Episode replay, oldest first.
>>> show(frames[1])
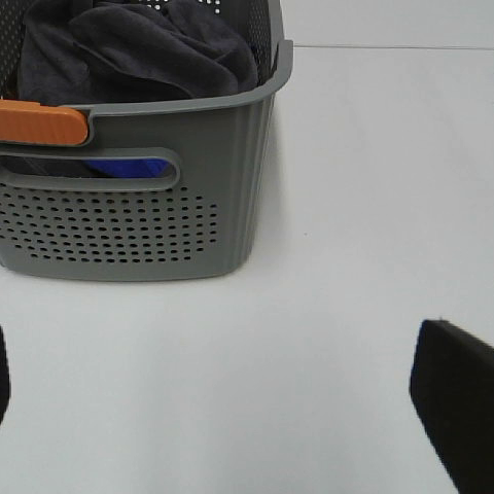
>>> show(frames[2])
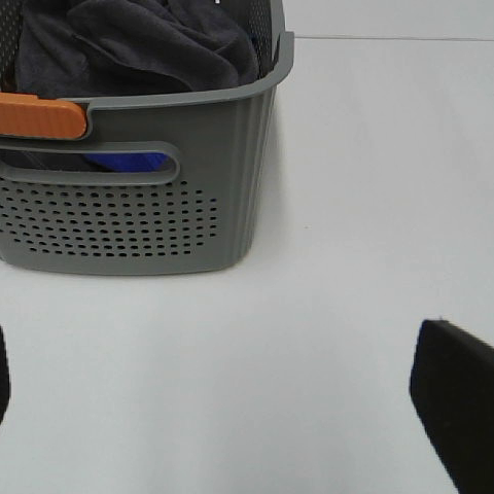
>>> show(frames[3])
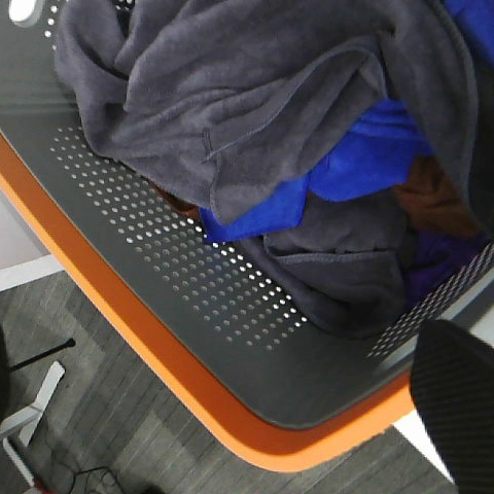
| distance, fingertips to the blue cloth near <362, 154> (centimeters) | 25 |
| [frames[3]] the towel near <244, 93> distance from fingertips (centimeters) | 26 |
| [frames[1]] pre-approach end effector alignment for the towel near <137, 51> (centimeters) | 7 to the left, then 5 up |
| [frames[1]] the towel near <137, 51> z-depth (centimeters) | 51 |
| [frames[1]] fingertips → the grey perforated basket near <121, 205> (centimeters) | 25 |
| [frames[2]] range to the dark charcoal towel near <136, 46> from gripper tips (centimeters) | 44 |
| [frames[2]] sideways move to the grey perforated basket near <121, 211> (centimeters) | 6 to the left |
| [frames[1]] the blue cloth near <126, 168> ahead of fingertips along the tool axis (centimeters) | 25 |
